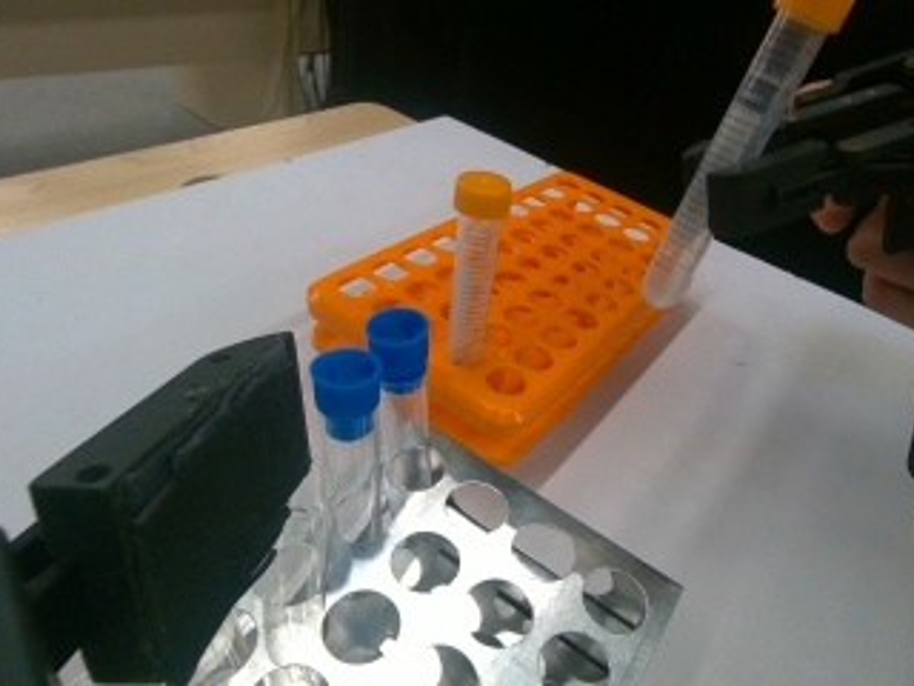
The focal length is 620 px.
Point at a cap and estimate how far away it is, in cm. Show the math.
Position in the image: (481, 187)
Endpoints: (455, 195), (509, 195)
Size in the image = 509 - 455 = 54 px
Actual size ≈ 2.0 cm
Distance from the camera = focal length * actual size / size in the image = 620 * 2.0 / 54 = 23.0 cm
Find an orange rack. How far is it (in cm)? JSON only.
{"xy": [569, 312], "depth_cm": 31.9}
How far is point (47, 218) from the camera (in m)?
0.391
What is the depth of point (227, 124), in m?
1.871
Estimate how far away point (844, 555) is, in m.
0.293
